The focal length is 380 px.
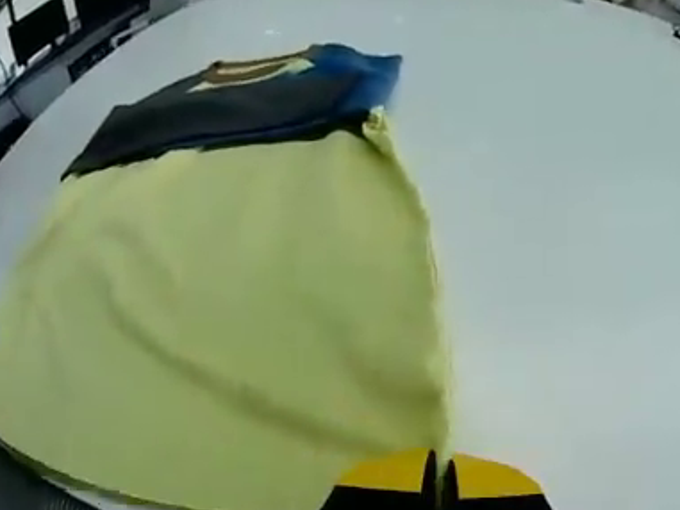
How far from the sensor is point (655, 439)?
10.4 centimetres

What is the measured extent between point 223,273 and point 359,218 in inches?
3.14

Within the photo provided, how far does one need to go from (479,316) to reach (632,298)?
0.09m

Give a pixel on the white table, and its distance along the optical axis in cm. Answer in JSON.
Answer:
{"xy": [643, 246], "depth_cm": 16.8}

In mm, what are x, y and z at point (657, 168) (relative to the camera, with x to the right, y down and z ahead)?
(242, -76, 212)

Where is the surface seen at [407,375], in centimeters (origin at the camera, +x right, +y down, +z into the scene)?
(2.6, 4.8, 14.3)

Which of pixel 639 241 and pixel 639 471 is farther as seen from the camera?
pixel 639 241

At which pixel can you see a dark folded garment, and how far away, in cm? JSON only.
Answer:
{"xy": [232, 102], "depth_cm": 31.6}

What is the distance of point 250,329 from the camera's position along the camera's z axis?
0.566 feet

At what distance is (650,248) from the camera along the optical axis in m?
0.17

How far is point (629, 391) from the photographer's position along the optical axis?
0.12m

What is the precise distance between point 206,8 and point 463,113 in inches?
35.54

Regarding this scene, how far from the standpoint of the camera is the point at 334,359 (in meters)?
0.16

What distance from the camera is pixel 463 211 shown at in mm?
202

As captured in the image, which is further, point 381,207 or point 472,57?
point 472,57

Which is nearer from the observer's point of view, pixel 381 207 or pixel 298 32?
pixel 381 207

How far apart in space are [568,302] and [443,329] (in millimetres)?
65

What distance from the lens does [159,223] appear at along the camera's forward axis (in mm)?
234

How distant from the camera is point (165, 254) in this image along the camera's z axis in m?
0.21
